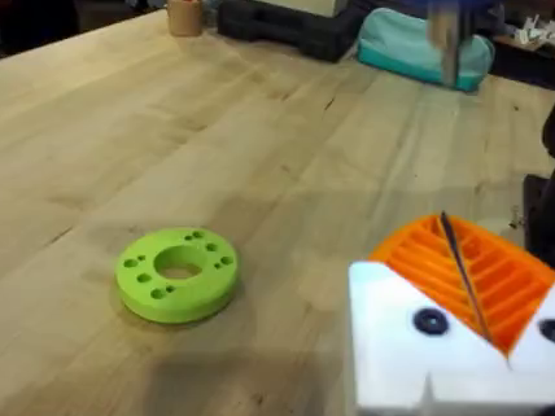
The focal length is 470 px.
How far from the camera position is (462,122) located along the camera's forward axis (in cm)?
68.3

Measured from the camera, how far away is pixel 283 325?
350 mm

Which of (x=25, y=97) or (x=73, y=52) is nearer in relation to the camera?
(x=25, y=97)

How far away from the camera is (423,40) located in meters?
0.797

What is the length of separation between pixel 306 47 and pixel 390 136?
0.301 meters

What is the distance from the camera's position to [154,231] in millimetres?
422

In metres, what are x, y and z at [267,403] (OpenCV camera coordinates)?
(-0.006, 0.123, 0.300)

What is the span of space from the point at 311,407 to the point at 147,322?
13.0 centimetres

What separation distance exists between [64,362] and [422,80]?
70.6 cm

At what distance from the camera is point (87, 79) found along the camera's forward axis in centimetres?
66.3

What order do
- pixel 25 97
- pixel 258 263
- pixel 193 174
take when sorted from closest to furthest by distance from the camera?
pixel 258 263 → pixel 193 174 → pixel 25 97

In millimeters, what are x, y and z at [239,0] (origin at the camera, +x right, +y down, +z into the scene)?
(-68, -376, 866)

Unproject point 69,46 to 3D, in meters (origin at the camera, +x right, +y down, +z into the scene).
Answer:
(-0.315, -0.248, 0.757)

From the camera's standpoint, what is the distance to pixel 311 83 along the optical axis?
29.17 inches

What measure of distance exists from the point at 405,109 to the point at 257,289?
44.1cm

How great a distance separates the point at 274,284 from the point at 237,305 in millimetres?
36

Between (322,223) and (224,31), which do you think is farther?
(224,31)

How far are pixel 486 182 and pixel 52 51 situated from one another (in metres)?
0.640

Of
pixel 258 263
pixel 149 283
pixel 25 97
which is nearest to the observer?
pixel 149 283

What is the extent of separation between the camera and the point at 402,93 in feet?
2.452

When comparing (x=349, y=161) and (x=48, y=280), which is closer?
(x=48, y=280)

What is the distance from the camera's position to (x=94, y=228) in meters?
0.420

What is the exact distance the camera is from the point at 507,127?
0.690 meters
